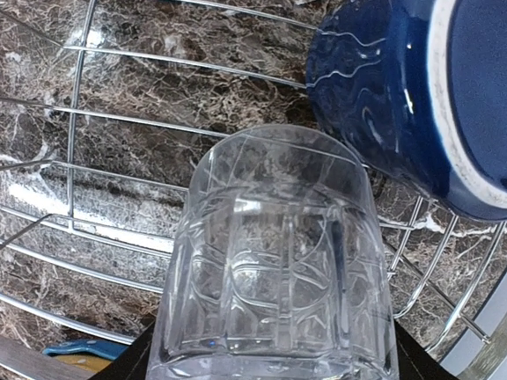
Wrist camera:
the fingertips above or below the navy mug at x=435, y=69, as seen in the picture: Below
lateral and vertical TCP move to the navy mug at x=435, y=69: Right 3.3 cm, up 8.4 cm
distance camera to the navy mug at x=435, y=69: 5.4 cm
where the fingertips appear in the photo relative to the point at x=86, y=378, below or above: Above
